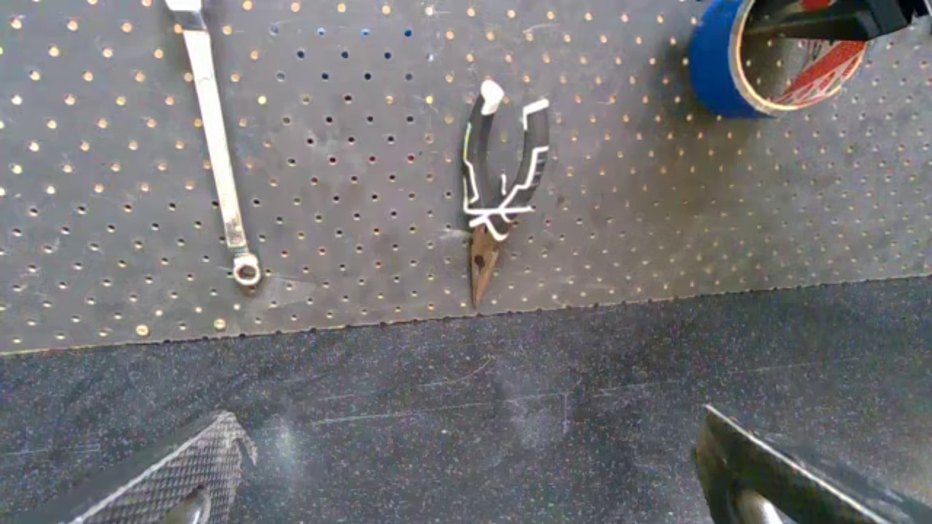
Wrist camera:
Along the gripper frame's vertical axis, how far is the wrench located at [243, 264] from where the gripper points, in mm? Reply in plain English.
The up/down move of the end effector in its own frame that lines it up with the wrench located at [243, 264] is 71 mm down.

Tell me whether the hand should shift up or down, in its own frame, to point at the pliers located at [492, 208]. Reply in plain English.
To aim directly at the pliers located at [492, 208], the end effector must shift, in its own frame, down.

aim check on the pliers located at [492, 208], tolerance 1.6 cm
No

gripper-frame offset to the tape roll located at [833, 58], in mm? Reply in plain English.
Measured from the fingertips in the end effector's frame, the tape roll located at [833, 58] lies 231 mm right, 57 mm up and 282 mm forward.

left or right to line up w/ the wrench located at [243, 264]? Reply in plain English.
For alignment with the wrench located at [243, 264], the direction of travel is left.

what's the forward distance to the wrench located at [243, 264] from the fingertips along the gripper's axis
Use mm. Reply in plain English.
The remaining forward travel before the fingers are even with the wrench located at [243, 264] is 209 mm.

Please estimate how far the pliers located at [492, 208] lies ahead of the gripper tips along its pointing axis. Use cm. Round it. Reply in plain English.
The approach-axis offset between the TCP and the pliers located at [492, 208] is 23 cm.

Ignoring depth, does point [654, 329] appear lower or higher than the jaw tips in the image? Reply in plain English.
Point [654, 329] is higher in the image.

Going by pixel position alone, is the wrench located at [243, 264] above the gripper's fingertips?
Yes.

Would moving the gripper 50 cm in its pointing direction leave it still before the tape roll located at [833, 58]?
No

